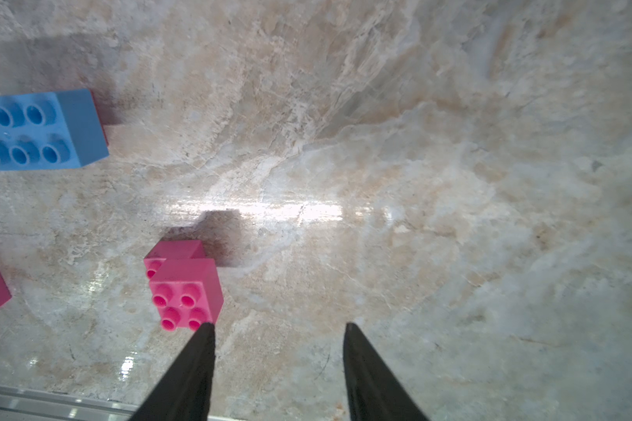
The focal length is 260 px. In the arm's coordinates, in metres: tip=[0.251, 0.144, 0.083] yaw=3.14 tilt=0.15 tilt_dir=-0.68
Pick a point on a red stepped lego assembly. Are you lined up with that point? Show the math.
Red stepped lego assembly: pixel (181, 273)
Spot straight below the gripper: (299, 229)
Error right in the picture ≈ -0.063 m
Error up in the picture ≈ -0.013 m
Picture right, in the arm's axes = (cos(yaw), sin(yaw)) = (cos(3.14), sin(3.14)) = (-1.000, 0.002)
Picture up, in the arm's axes = (-sin(yaw), cos(yaw)) = (-0.002, -1.000)
Move = error right · picture right + error up · picture up = -0.063 · (-1.000, 0.002) + (-0.013) · (-0.002, -1.000) = (0.063, 0.013) m
Target = tip + move = (0.251, 0.144) + (0.063, 0.013) = (0.314, 0.157) m
Distance to move = √(0.063² + 0.013²) = 0.064 m
Lined up (within 0.02 m)? 0.064 ≥ 0.02, so no
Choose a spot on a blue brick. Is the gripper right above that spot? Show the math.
Blue brick: pixel (36, 131)
Spot straight below the gripper: (299, 229)
Error right in the picture ≈ -0.116 m
Error up in the picture ≈ 0.061 m
Picture right, in the arm's axes = (cos(yaw), sin(yaw)) = (cos(3.14), sin(3.14)) = (-1.000, 0.002)
Picture up, in the arm's axes = (-sin(yaw), cos(yaw)) = (-0.002, -1.000)
Move = error right · picture right + error up · picture up = -0.116 · (-1.000, 0.002) + 0.061 · (-0.002, -1.000) = (0.116, -0.061) m
Target = tip + move = (0.251, 0.144) + (0.116, -0.061) = (0.367, 0.083) m
Distance to move = √(0.116² + (-0.061)²) = 0.131 m
Lined up (within 0.02 m)? 0.131 ≥ 0.02, so no
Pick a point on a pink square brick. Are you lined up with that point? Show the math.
Pink square brick: pixel (168, 249)
Spot straight below the gripper: (299, 229)
Error right in the picture ≈ -0.083 m
Error up in the picture ≈ -0.014 m
Picture right, in the arm's axes = (cos(yaw), sin(yaw)) = (cos(3.14), sin(3.14)) = (-1.000, 0.002)
Picture up, in the arm's axes = (-sin(yaw), cos(yaw)) = (-0.002, -1.000)
Move = error right · picture right + error up · picture up = -0.083 · (-1.000, 0.002) + (-0.014) · (-0.002, -1.000) = (0.083, 0.014) m
Target = tip + move = (0.251, 0.144) + (0.083, 0.014) = (0.334, 0.158) m
Distance to move = √(0.083² + 0.014²) = 0.084 m
Lined up (within 0.02 m)? 0.084 ≥ 0.02, so no
